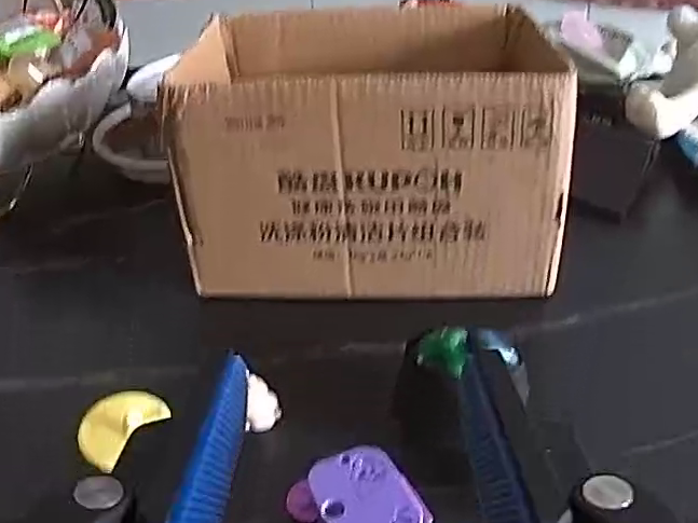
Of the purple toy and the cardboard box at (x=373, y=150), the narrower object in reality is the purple toy.
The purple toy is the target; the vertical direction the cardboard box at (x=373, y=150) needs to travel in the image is down.
